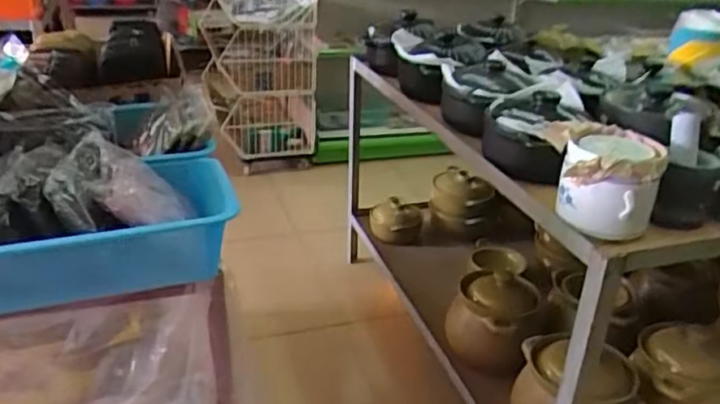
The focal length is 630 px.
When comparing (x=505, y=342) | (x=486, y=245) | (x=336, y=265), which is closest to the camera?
(x=505, y=342)

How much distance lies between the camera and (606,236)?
0.967 metres

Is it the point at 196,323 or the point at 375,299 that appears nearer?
the point at 196,323

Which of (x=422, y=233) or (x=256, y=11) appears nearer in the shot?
(x=422, y=233)

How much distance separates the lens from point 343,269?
2151 millimetres

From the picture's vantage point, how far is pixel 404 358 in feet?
5.882

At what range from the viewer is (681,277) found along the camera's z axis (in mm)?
1450

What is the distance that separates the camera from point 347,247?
2260 millimetres

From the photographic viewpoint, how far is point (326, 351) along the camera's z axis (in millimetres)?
1828

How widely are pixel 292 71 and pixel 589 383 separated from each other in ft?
5.769

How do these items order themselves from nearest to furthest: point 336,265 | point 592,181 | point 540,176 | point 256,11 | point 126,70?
point 592,181 → point 540,176 → point 126,70 → point 336,265 → point 256,11

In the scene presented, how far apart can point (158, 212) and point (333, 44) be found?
1.846 m

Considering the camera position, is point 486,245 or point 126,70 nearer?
point 126,70

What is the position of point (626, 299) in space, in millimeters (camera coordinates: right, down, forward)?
(609, 224, 1452)

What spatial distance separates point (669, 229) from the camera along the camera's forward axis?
0.997 metres

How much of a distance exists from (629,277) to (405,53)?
0.741m

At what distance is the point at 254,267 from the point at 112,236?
140.5cm

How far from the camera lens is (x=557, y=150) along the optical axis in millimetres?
1039

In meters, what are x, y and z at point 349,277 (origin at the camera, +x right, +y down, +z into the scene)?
(-0.033, 0.248, 2.074)

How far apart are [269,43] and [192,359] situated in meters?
1.851

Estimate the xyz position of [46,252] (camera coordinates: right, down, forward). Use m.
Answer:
(-0.352, 0.057, 0.713)

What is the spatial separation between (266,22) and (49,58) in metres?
1.689

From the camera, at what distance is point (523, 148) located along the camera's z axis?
1.108m
